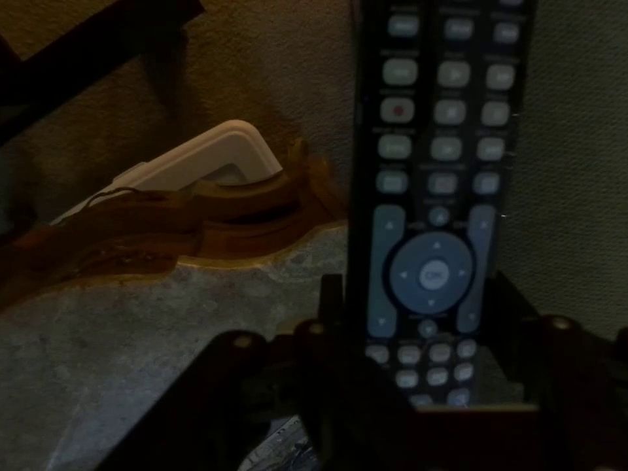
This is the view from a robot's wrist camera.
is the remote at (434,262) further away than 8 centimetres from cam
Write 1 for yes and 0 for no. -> 1
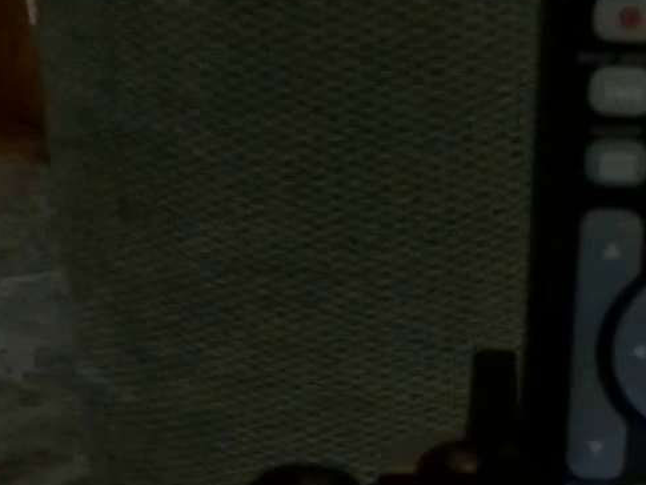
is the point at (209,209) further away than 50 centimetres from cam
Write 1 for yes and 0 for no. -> 0
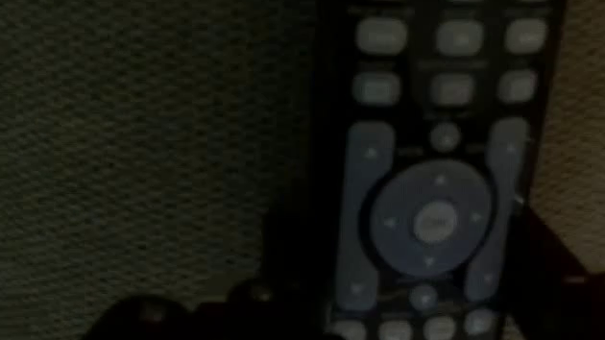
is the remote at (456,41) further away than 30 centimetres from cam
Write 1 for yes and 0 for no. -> 0
